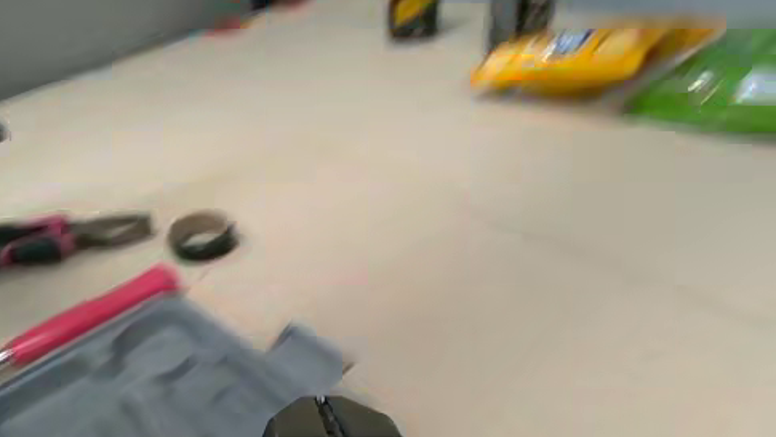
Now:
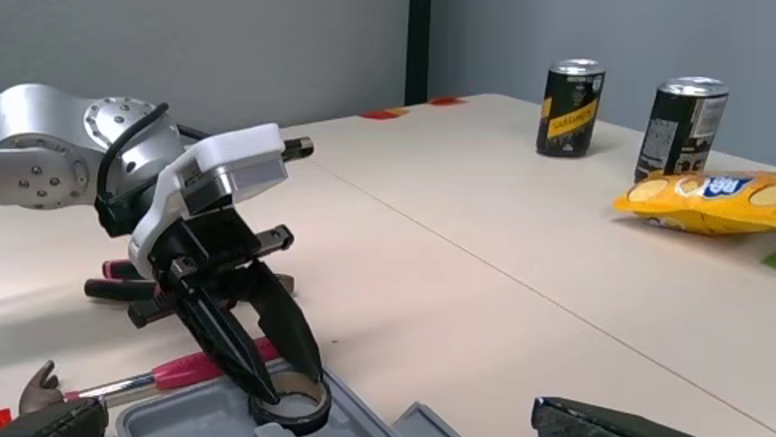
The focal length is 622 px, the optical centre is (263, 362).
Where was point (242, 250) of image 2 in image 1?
moved
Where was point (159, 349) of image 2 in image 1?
[10, 320]
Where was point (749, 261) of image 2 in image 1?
[608, 113]
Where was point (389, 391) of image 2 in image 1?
[262, 317]
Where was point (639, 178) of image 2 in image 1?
[491, 49]
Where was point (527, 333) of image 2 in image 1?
[400, 228]
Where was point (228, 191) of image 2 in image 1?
moved
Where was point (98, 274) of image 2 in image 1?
out of view
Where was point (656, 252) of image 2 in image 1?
[518, 121]
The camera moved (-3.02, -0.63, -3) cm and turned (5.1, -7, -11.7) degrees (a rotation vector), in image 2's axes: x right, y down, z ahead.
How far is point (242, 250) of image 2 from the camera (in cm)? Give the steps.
Same point in image 1: it moved, so can't triangulate
Depth ≈ 34.4 cm
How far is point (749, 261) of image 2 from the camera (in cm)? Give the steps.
Same point in image 1: (608, 113)
Lens distortion: too large to triangulate
Depth ≈ 44.8 cm
